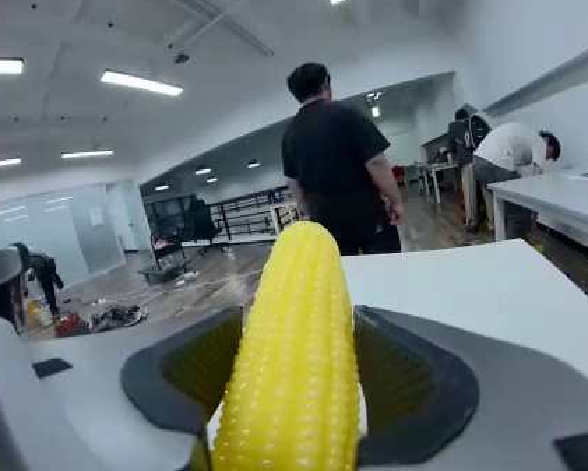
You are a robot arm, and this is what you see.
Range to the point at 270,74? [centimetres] Around 309.1cm.
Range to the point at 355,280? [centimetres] Around 53.4cm.
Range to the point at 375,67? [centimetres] Around 249.0cm.
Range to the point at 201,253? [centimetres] Around 418.9cm.
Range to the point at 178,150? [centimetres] Around 444.5cm.
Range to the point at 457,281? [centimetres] Around 39.2cm.
